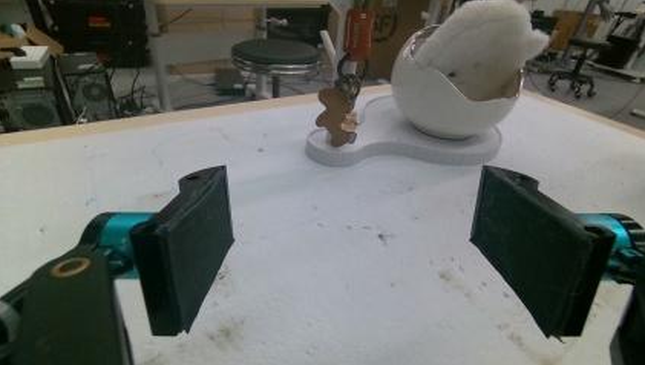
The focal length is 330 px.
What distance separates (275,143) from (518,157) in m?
0.281

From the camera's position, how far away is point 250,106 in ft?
1.403

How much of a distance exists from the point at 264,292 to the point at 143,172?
165 millimetres

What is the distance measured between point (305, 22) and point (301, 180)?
7.820ft

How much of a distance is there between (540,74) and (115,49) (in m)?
3.937

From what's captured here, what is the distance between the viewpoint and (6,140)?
0.306 m

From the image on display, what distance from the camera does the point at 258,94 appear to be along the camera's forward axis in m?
2.090

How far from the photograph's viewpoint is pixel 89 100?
1.377 meters

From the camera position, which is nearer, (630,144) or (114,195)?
(114,195)

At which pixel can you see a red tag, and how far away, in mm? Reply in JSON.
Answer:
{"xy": [356, 28], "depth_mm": 269}

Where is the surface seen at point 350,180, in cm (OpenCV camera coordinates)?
(2.6, -0.2, 30.9)

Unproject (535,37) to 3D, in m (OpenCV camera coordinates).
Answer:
(0.204, -0.139, 0.316)

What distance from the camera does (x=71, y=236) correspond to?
219 millimetres

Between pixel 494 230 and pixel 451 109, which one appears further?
pixel 451 109

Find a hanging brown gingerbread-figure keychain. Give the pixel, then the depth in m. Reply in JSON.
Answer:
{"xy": [336, 117], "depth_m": 0.318}

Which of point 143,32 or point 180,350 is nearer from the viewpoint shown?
point 180,350

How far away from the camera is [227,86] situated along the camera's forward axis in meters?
2.189

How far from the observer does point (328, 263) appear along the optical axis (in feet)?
0.730

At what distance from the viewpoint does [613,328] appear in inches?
7.91
